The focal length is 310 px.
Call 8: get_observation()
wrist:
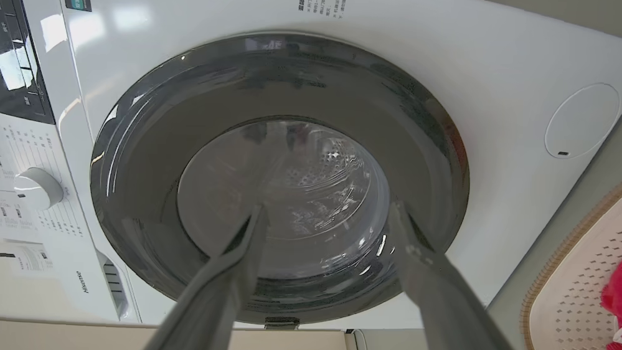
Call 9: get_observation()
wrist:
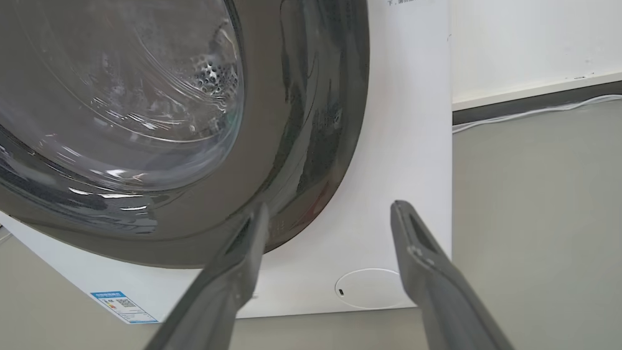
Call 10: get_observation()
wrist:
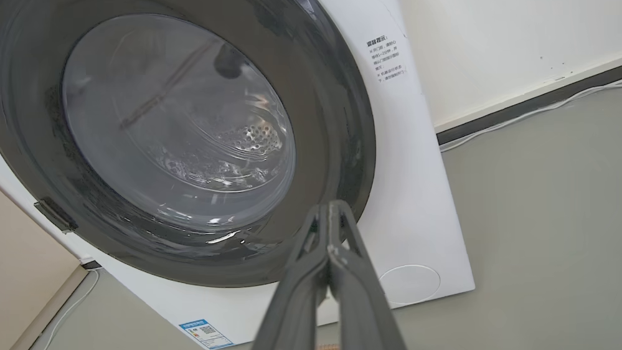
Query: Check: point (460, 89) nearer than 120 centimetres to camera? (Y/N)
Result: Y
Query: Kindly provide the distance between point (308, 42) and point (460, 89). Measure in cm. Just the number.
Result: 62.8
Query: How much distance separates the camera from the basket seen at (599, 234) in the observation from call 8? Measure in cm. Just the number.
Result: 29.3
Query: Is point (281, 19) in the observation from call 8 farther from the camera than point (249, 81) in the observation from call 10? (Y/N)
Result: N
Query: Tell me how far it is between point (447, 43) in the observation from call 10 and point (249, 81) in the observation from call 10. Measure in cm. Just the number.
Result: 55.2
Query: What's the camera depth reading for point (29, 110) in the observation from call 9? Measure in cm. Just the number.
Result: 30.0
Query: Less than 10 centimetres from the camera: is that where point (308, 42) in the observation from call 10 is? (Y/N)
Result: N
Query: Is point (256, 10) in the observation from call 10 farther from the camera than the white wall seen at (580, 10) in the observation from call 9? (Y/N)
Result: N
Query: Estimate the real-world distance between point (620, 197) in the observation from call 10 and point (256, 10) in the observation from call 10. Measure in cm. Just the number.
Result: 65.6
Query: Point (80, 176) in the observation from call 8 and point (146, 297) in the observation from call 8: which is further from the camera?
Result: point (146, 297) in the observation from call 8
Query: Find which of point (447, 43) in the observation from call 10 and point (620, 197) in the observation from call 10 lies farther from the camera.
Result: point (447, 43) in the observation from call 10
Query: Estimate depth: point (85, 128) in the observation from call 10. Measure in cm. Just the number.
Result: 38.6
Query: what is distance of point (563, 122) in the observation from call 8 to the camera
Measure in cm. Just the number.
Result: 32.3
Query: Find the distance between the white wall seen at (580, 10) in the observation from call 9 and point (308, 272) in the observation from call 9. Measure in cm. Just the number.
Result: 70.5
